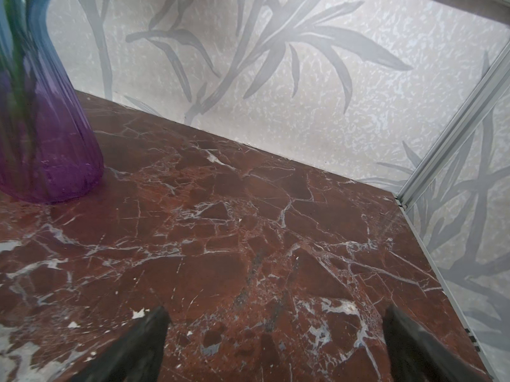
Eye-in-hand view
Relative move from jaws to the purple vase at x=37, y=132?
Left 25.0 centimeters, up 3.8 centimeters and forward 17.5 centimeters
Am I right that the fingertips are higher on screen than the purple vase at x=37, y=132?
No
